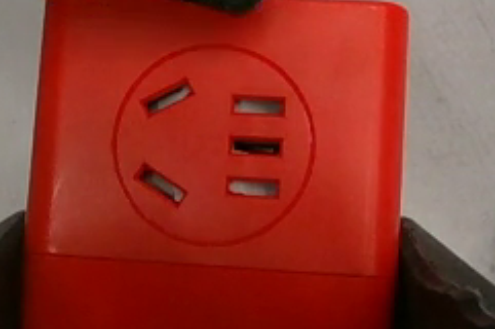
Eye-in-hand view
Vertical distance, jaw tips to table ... 11.2 cm
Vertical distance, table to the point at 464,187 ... 0.0 cm
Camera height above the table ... 25.8 cm
